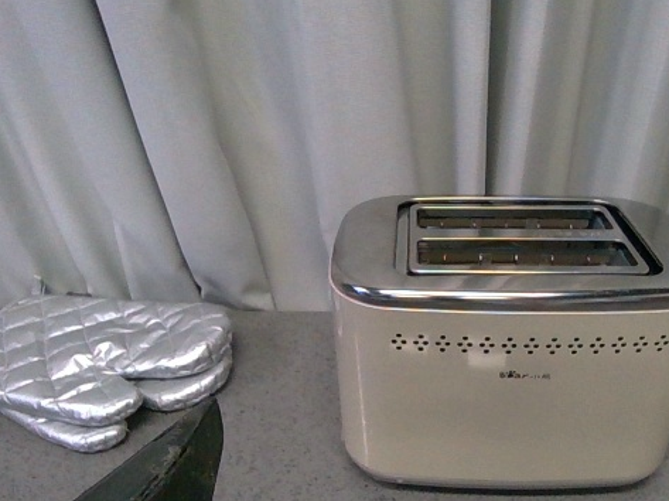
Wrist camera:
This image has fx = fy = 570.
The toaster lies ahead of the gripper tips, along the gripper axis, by 0.200 m.
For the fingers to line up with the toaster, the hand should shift 0.064 m right.
